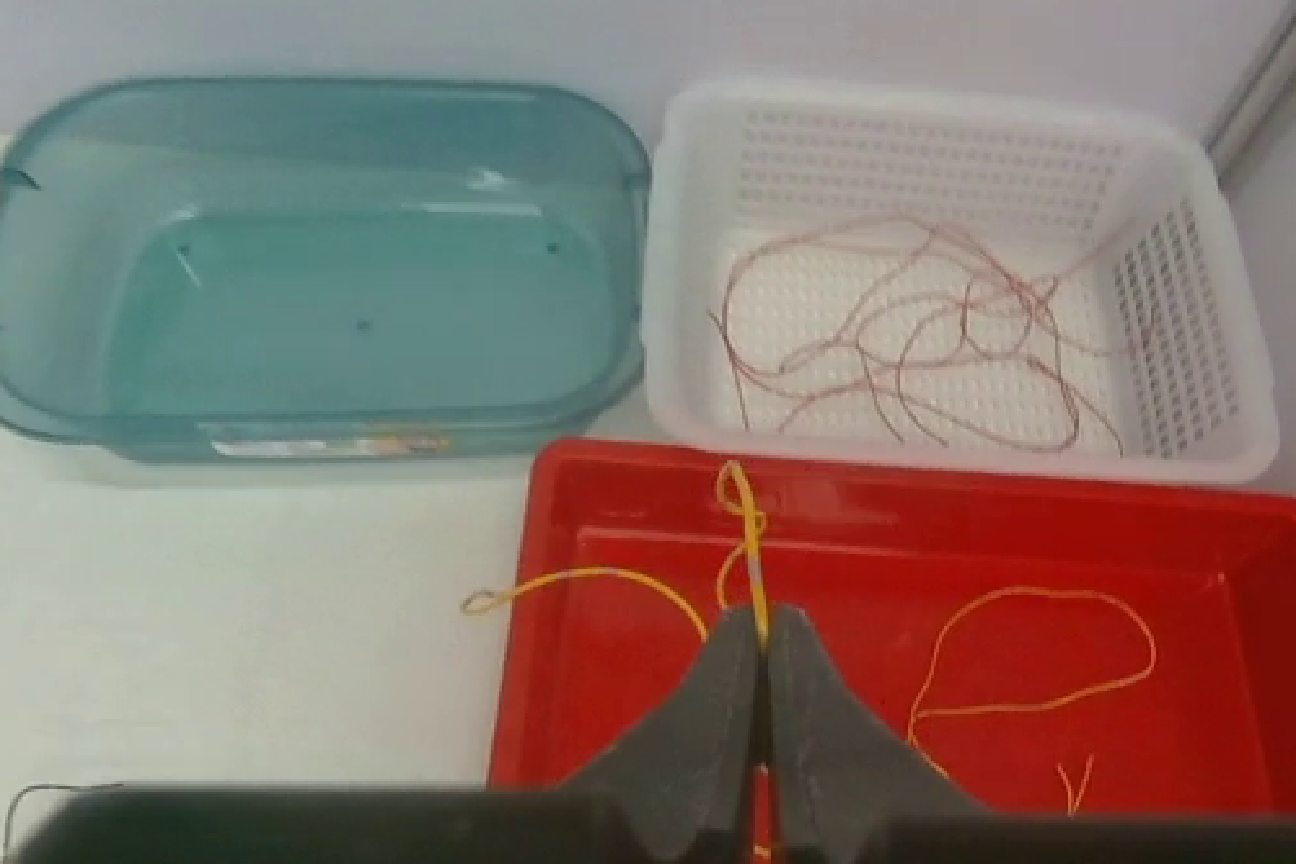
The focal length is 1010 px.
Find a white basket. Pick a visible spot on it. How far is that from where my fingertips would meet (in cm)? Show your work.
Where the fingertips would meet: at (768, 619), depth ≈ 14.9 cm
White basket: at (1100, 197), depth ≈ 72.8 cm
Forward = object depth - fingertip depth = 72.8 - 14.9 = 57.9 cm
Right of the fingertips ≈ 23.2 cm
Down from the fingertips ≈ -23.4 cm
Total distance = √(forward² + right² + down²) = √(57.9² + 23.2² + (-23.4)²) = 66.6 cm
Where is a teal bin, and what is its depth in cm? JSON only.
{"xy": [278, 270], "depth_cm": 65.9}
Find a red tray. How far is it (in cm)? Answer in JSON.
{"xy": [1242, 723], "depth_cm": 60.3}
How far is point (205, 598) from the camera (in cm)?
55.7
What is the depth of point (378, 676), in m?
0.549
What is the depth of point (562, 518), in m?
0.545
